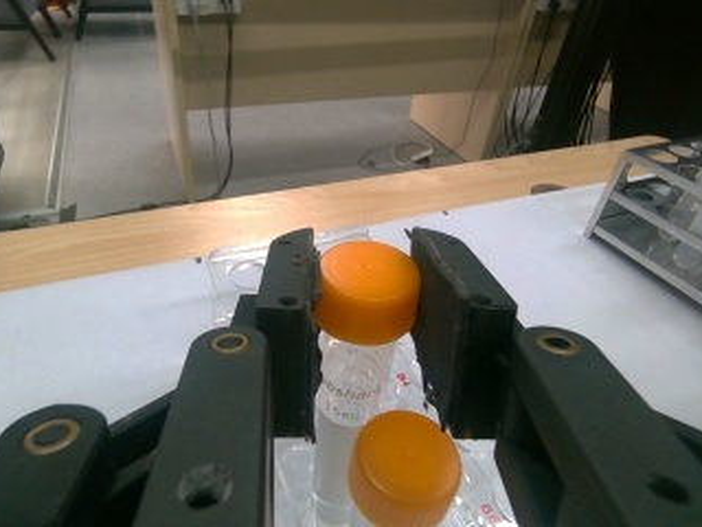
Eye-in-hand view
Determine the distance from pixel (683, 225) to pixel (551, 99).
a: 0.723 meters
b: 2.206 meters
c: 1.263 meters
d: 0.414 meters
c
What distance is pixel (687, 42) from the camera at?
a: 1.170 meters
b: 0.563 meters
a
How far away does pixel (246, 383) sit from the point where this was shot?
a: 0.062 meters
b: 0.038 meters
a
